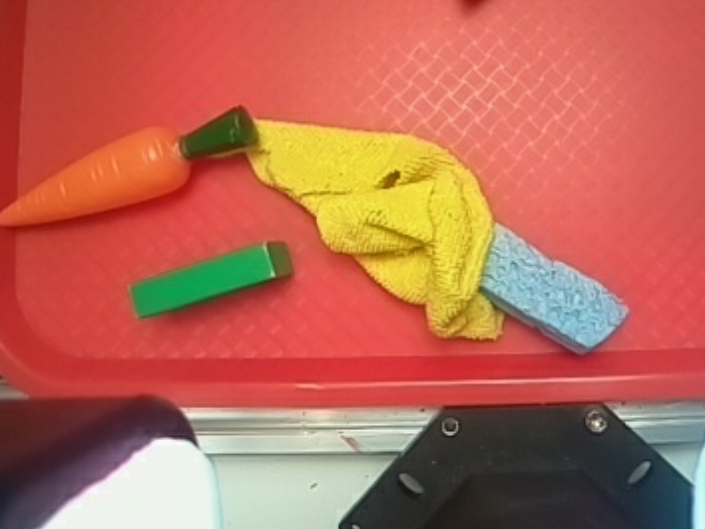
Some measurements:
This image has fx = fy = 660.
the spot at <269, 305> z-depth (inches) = 12.1
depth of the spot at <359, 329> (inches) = 11.9
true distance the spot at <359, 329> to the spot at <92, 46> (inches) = 7.4
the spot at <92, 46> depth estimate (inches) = 12.6
